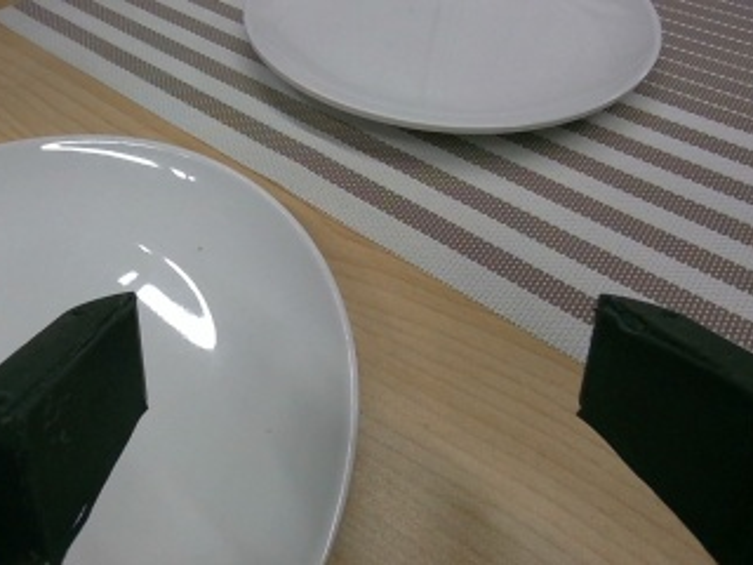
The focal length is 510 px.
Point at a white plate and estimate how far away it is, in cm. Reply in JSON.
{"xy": [441, 64], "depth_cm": 24.8}
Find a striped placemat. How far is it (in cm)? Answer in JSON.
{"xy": [645, 203], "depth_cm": 19.8}
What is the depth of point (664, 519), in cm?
13.4
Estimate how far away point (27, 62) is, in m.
0.266
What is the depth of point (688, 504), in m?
0.074
